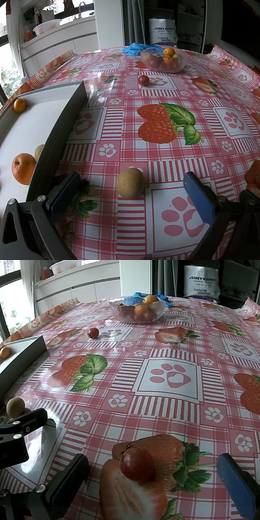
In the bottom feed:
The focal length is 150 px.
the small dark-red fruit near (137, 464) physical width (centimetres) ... 2.4
